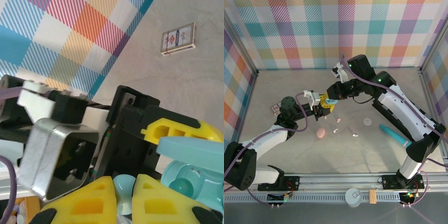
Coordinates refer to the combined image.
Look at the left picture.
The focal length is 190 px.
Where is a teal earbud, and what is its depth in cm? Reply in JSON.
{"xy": [124, 192], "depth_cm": 8.4}
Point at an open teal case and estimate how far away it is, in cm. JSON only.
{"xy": [210, 189], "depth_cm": 10.5}
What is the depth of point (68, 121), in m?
0.113
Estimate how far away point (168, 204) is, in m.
0.069
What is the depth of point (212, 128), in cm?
11.9
